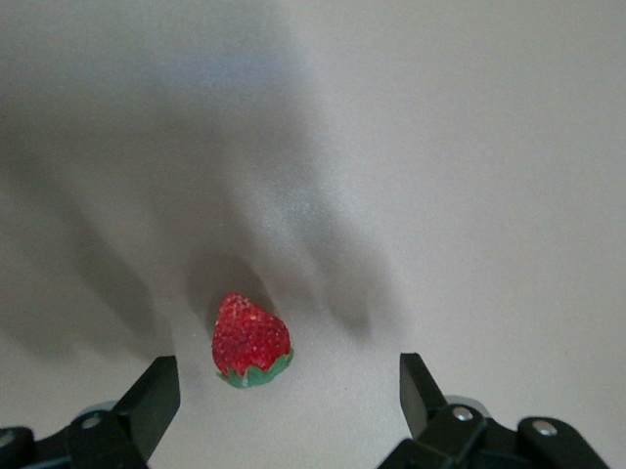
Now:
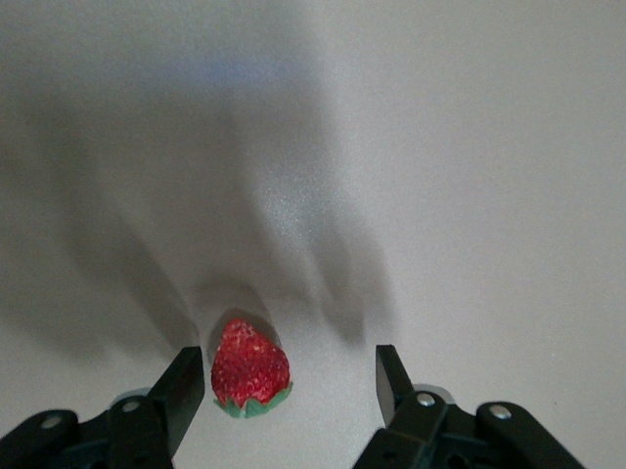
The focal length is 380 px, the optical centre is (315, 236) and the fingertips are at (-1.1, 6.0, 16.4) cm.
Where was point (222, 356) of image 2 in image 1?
[220, 329]
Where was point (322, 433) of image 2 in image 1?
[332, 402]
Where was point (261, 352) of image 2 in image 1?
[258, 321]
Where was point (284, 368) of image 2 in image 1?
[283, 335]
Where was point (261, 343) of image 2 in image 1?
[258, 312]
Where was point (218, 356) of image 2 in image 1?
[217, 329]
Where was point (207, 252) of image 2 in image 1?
[195, 232]
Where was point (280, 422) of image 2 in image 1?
[288, 393]
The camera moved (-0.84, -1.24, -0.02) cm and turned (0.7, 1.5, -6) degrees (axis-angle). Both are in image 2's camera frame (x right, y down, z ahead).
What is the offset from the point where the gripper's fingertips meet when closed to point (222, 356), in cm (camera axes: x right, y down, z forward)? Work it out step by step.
In image 1: (220, 329)
Lens distortion: small
Corrected for the turn = (220, 329) rotated by (-0.7, -1.5, 6) degrees = (200, 324)
Disparity in y = 324 - 356 = -32 px
Pixels from centre = 324 - 236 = 88 px
Depth = (focal length * move down - pixels from centre * move ahead) / disparity = (380 * (-1.24) - 88 * (-0.02)) / (-32) = (-471.2 - (-1.76)) / (-32) = -469.44 / (-32) = 14.7 cm
Right of the camera = (x - centre x) * depth / focal length = (222 - 315) * 14.7 / 380 = -3.6 cm
Down from the camera = (y - centre y) * depth / focal length = (356 - 236) * 14.7 / 380 = 4.6 cm
From the fingertips = (right, down, depth) - fingertips = (-3.6, 4.6, 14.7) - (-1.1, 6.0, 16.4) = (-2.5, -1.4, -1.7) cm
Between the fingers? maybe
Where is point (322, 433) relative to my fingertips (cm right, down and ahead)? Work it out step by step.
In image 1: (332, 402)
Lens distortion: small
Corrected for the turn = (332, 402) rotated by (-0.7, -1.5, 6) degrees = (304, 408)
Disparity in y = 408 - 433 = -25 px
Pixels from centre = 408 - 236 = 172 px
Depth = (focal length * move down - pixels from centre * move ahead) / disparity = (380 * (-1.24) - 172 * (-0.02)) / (-25) = (-471.2 - (-3.44)) / (-25) = -467.76 / (-25) = 18.7 cm
Right of the camera = (x - centre x) * depth / focal length = (322 - 315) * 18.7 / 380 = 0.3 cm
Down from the camera = (y - centre y) * depth / focal length = (433 - 236) * 18.7 / 380 = 9.7 cm
From the fingertips = (right, down, depth) - fingertips = (0.3, 9.7, 18.7) - (-1.1, 6.0, 16.4) = (1.4, 3.7, 2.3) cm
Between the fingers? no
